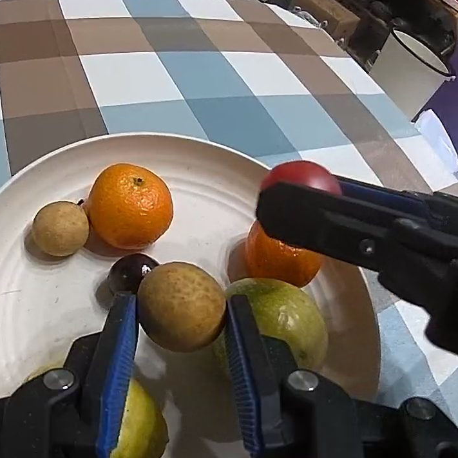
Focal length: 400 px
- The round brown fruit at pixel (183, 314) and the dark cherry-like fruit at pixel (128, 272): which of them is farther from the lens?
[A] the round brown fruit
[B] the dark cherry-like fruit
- [B] the dark cherry-like fruit
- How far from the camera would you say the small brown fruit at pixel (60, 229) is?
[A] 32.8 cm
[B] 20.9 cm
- [B] 20.9 cm
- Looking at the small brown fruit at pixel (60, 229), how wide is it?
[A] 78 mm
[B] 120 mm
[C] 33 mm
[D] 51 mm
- [C] 33 mm
